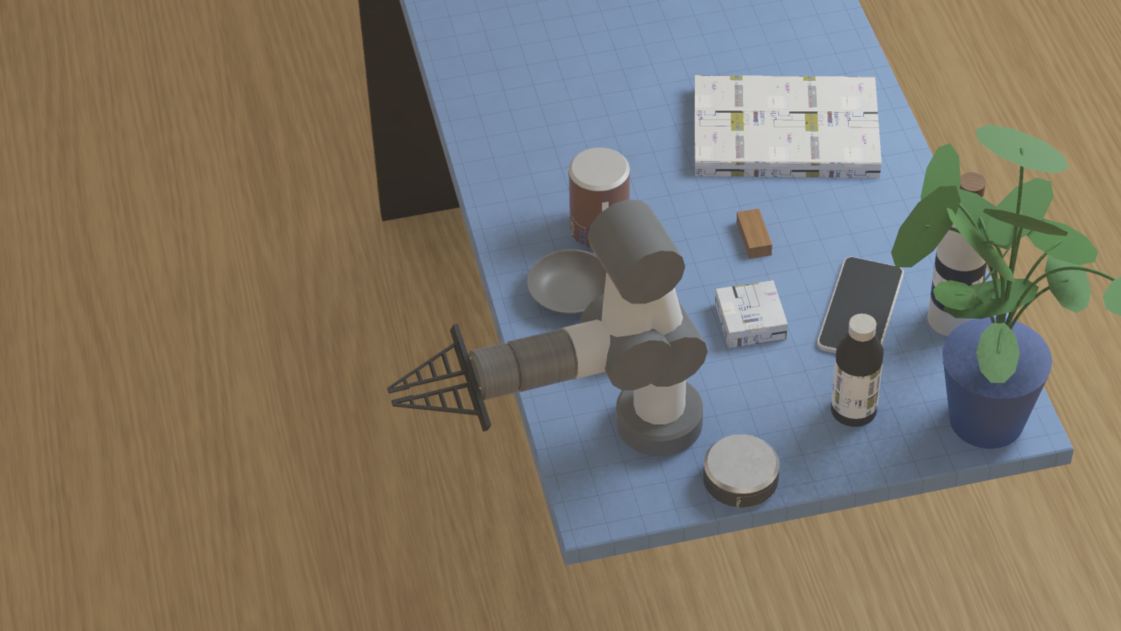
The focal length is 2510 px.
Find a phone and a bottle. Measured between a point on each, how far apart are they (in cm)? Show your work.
Phone: at (860, 296), depth: about 301.9 cm
Bottle: at (857, 373), depth: about 282.5 cm
Offset in the image plane: about 9.2 cm
Depth offset = 301.9 - 282.5 = 19.4 cm
Total distance = sqrt(offset in the image plane^2 + depth offset^2) = sqrt(9.2^2 + 19.4^2) = 21.5 cm
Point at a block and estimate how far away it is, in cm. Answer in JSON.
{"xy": [754, 233], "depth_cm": 307.7}
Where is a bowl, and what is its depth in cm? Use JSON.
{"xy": [567, 280], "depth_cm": 305.2}
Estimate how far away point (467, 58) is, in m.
3.329
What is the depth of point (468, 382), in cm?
269.2
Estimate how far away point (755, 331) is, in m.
2.965
